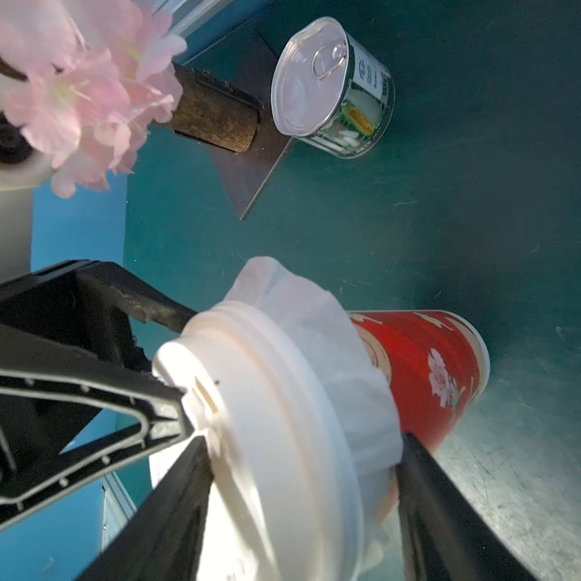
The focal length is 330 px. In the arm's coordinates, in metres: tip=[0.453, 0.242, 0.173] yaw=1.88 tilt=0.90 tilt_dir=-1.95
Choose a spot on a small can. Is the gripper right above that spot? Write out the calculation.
Small can: pixel (332, 98)
Spot straight below the gripper: (296, 464)
Error right in the image ≈ -0.066 m (measured in the arm's xy plane; from this camera angle, the point appears right of the landing spot)
Error up in the image ≈ 0.174 m
Image right, in the arm's axes = (cos(yaw), sin(yaw)) = (cos(1.88), sin(1.88)) = (-0.304, 0.953)
Image up, in the arm's axes = (-sin(yaw), cos(yaw)) = (-0.953, -0.304)
Move = error right · image right + error up · image up = -0.066 · (-0.304, 0.953) + 0.174 · (-0.953, -0.304) = (-0.146, -0.116) m
Goal = tip + move = (0.453, 0.242) + (-0.146, -0.116) = (0.307, 0.126) m
Length of the move = √((-0.146)² + (-0.116)²) = 0.186 m
Lined up (within 0.02 m)? 0.186 ≥ 0.02, so no
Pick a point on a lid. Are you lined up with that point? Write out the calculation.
Lid: pixel (313, 65)
Spot straight below the gripper: (296, 464)
Error right in the image ≈ -0.083 m (measured in the arm's xy plane; from this camera angle, the point appears right of the landing spot)
Error up in the image ≈ 0.204 m
Image right, in the arm's axes = (cos(yaw), sin(yaw)) = (cos(1.88), sin(1.88)) = (-0.304, 0.953)
Image up, in the arm's axes = (-sin(yaw), cos(yaw)) = (-0.953, -0.304)
Move = error right · image right + error up · image up = -0.083 · (-0.304, 0.953) + 0.204 · (-0.953, -0.304) = (-0.169, -0.141) m
Goal = tip + move = (0.453, 0.242) + (-0.169, -0.141) = (0.284, 0.101) m
Length of the move = √((-0.169)² + (-0.141)²) = 0.220 m
Lined up (within 0.02 m)? 0.220 ≥ 0.02, so no
